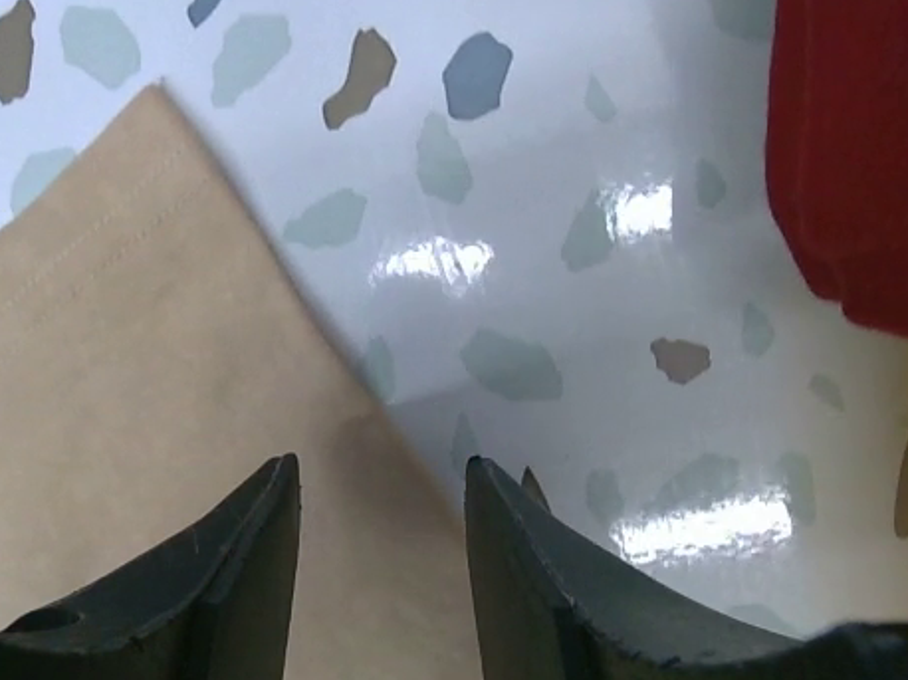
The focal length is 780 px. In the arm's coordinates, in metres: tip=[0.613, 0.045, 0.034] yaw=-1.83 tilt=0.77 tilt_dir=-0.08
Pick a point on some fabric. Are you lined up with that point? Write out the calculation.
Fabric: at (113, 361)
Spot straight below the gripper: (390, 461)
Gap right in the image ≈ -0.059 m
Gap up in the image ≈ 0.021 m
Image right, in the arm's axes = (cos(yaw), sin(yaw)) = (cos(-1.83), sin(-1.83)) = (-0.256, -0.967)
Image up, in the arm's axes = (-sin(yaw), cos(yaw)) = (0.967, -0.256)
Move = gap right × image right + gap up × image up = -0.059 × (-0.256, -0.967) + 0.021 × (0.967, -0.256) = (0.035, 0.052) m
Goal = tip + move = (0.613, 0.045) + (0.035, 0.052) = (0.648, 0.097) m
Distance to move = √(0.035² + 0.052²) = 0.063 m
Lined up (within 0.02 m)? 0.063 ≥ 0.02, so no
